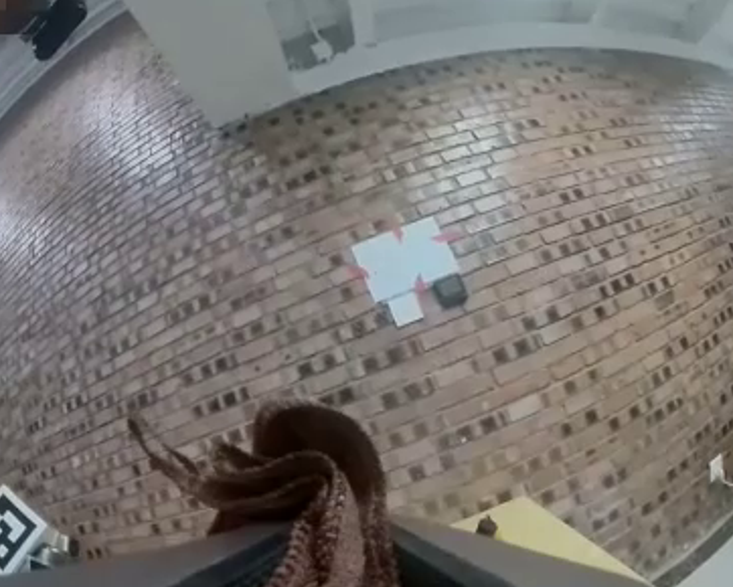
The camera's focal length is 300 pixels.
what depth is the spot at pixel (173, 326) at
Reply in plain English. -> Somewhere near 100.9 centimeters.
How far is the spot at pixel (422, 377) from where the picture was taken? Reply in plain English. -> 90.0 centimeters.
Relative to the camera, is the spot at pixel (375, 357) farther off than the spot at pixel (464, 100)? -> No
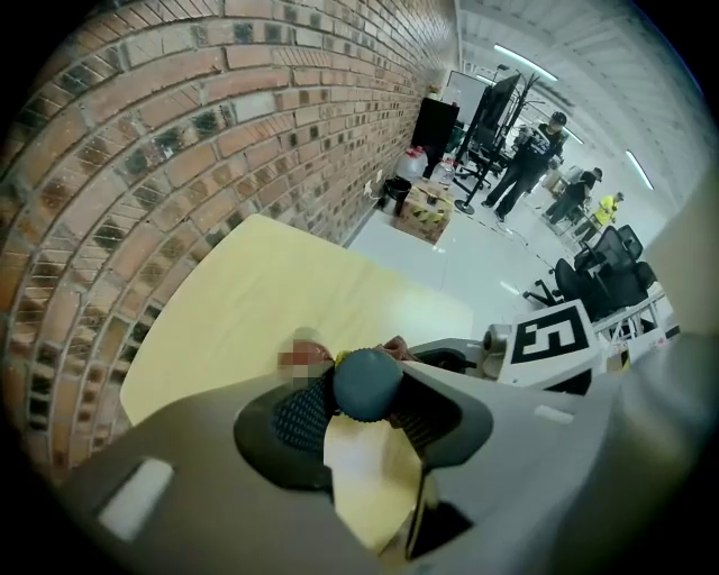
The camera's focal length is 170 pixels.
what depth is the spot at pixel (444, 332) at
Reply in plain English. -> Somewhere near 29.4 centimeters.
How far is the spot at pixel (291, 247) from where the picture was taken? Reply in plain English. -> 36.0 centimeters.
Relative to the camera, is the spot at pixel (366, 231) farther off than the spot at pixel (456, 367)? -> Yes
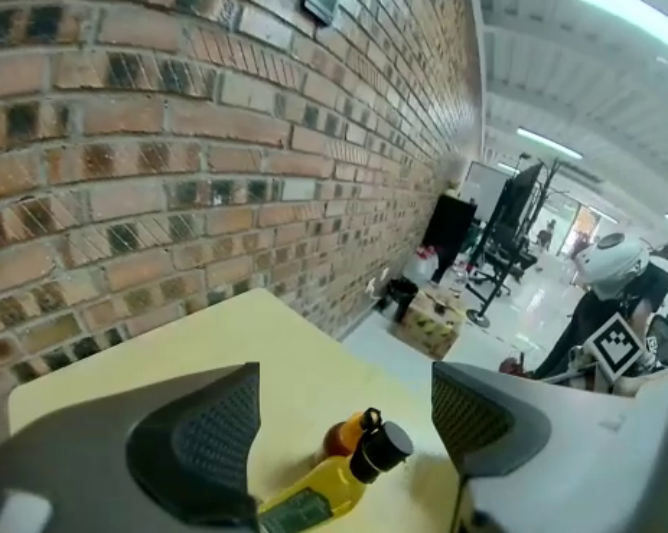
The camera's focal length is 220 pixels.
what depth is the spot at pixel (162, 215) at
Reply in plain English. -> Somewhere near 30.4 centimeters.
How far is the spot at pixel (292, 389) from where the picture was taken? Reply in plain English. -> 34.5 centimeters.
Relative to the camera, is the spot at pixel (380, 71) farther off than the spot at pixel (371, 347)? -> No
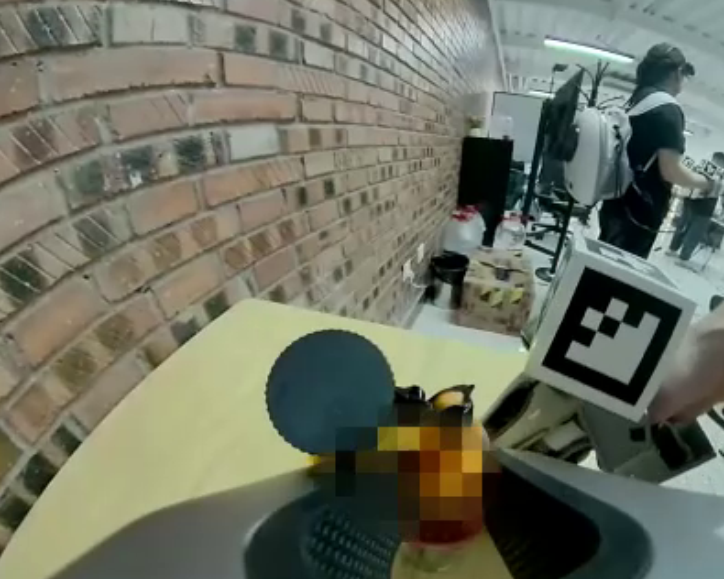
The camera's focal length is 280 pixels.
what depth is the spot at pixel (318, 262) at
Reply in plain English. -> Somewhere near 71.7 centimeters.
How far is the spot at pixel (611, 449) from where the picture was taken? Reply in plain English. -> 8.7 centimeters.
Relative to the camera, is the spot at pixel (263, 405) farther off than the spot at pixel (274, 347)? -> No
